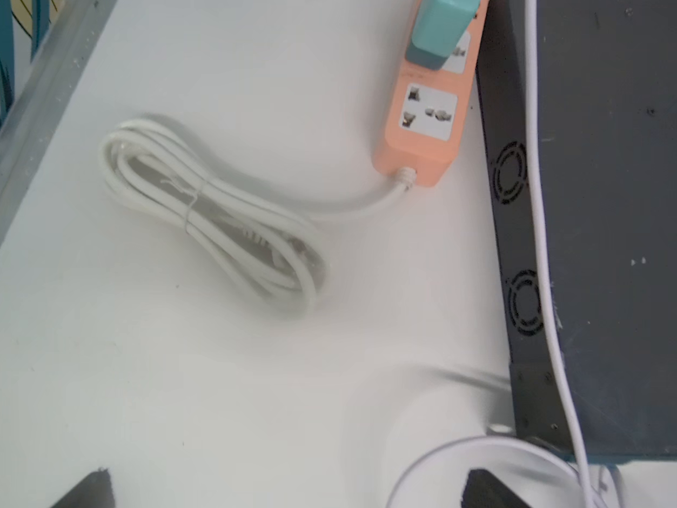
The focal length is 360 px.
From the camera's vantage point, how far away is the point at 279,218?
0.214m

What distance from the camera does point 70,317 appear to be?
210 mm

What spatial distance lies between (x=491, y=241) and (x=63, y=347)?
0.291 metres

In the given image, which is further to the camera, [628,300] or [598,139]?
[598,139]

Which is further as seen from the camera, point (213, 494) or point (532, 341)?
point (532, 341)

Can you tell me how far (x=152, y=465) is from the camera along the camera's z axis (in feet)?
0.639

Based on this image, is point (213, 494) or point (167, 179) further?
point (167, 179)

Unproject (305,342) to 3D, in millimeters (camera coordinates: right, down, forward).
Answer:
(-22, 54, 230)

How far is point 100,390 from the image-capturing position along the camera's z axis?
201 millimetres

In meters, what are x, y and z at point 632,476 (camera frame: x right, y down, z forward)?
(0.173, 0.126, 0.237)

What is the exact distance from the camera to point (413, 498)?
0.701 feet

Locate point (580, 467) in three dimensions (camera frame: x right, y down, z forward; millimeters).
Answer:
(117, 99, 192)

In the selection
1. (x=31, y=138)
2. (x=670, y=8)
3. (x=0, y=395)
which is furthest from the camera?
(x=670, y=8)

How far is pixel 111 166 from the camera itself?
22.5 cm

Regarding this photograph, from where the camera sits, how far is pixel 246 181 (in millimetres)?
254

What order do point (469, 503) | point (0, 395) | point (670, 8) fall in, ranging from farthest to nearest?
point (670, 8), point (0, 395), point (469, 503)

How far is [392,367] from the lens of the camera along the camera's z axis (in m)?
0.234

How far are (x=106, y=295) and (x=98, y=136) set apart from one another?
0.372 feet

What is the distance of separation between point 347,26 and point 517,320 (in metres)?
0.240

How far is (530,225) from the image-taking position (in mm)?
237

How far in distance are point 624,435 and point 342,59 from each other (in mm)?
282

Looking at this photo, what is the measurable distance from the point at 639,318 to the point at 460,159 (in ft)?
0.450

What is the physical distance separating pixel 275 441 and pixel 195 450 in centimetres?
4.8
